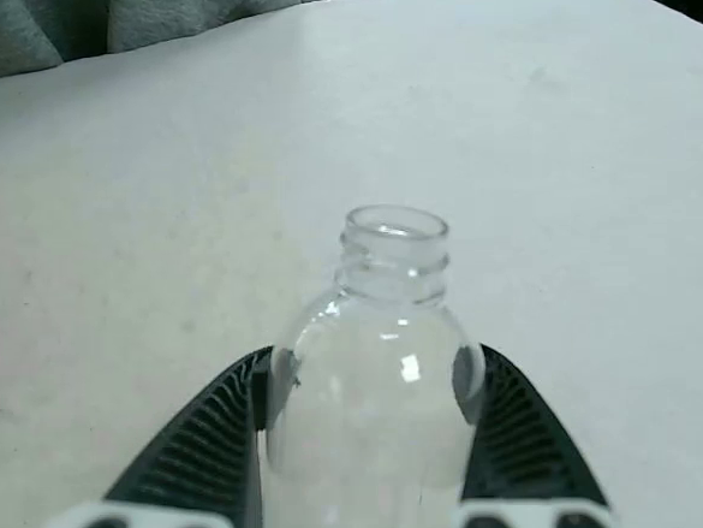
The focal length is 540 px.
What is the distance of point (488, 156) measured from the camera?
1.054 feet

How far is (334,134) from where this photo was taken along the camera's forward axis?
0.338 metres

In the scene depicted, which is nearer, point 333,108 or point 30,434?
point 30,434

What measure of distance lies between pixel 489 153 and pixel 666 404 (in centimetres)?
17.1

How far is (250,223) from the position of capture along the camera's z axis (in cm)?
29.0

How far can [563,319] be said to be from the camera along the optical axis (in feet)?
0.792

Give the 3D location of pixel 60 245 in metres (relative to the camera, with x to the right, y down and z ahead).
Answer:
(-0.148, -0.009, 0.283)

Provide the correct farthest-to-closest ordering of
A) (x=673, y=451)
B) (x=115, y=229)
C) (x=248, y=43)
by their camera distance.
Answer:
(x=248, y=43) > (x=115, y=229) > (x=673, y=451)

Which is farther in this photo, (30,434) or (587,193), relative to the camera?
(587,193)

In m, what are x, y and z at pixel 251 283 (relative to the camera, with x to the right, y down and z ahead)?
(-0.048, 0.009, 0.264)

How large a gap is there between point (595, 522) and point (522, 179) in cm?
25.4

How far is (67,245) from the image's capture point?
0.282 m

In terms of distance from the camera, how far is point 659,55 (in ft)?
1.270

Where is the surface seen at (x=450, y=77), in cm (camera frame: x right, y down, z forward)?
(6.8, -12.8, 37.5)

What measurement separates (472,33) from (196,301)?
0.296 meters

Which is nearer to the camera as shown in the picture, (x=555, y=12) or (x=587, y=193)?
(x=587, y=193)

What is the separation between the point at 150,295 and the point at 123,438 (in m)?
0.071

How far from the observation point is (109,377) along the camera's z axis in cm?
23.2

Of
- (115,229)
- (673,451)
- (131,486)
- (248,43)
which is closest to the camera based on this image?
(131,486)

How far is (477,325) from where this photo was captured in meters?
0.242

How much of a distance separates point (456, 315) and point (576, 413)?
0.212 feet

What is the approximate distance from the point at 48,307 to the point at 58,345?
0.024 m

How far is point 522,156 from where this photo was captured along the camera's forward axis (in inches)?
12.58
